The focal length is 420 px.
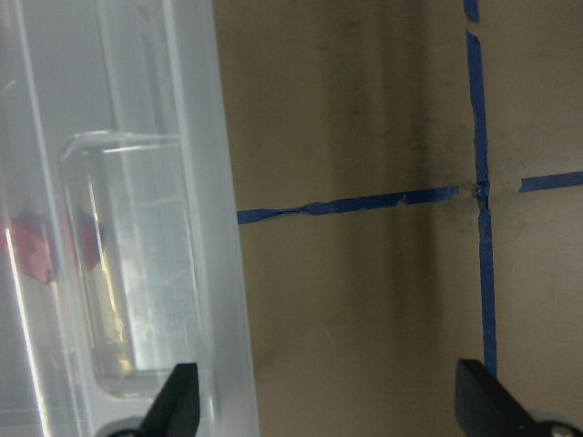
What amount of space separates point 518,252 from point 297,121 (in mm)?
196

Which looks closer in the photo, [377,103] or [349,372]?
[377,103]

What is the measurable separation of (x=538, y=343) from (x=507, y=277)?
62 mm

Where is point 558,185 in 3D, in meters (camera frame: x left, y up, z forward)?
(-0.197, 0.023, 0.315)

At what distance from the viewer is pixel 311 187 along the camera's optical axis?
31.7cm

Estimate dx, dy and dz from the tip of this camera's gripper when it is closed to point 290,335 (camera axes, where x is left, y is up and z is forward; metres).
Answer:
(0.016, -0.035, 0.175)

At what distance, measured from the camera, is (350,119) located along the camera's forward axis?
1.017 feet

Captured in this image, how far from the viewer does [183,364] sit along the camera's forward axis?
0.14 metres

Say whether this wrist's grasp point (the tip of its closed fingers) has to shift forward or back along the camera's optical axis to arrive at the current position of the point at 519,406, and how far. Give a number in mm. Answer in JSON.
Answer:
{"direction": "back", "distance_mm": 46}

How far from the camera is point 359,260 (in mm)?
325

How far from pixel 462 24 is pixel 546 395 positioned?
0.977 feet

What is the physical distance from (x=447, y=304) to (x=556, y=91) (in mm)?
177

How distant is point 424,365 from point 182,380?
25.6 centimetres

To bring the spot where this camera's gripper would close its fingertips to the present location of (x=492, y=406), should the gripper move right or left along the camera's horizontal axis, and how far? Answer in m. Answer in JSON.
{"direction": "right", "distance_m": 0.044}

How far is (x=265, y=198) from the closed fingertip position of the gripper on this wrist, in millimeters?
179

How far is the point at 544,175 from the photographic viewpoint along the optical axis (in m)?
0.31

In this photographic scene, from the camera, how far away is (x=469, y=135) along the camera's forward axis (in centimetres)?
31.0

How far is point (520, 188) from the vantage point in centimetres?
31.6

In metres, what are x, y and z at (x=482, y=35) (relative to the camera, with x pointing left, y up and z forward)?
(-0.133, 0.129, 0.300)

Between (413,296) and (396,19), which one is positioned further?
(413,296)

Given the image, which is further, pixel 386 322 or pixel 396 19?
pixel 386 322

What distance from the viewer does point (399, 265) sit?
325mm

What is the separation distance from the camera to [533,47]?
30.1cm

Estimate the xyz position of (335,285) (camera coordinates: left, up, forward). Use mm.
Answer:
(-30, -54, 328)

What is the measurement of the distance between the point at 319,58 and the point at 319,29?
2.0cm
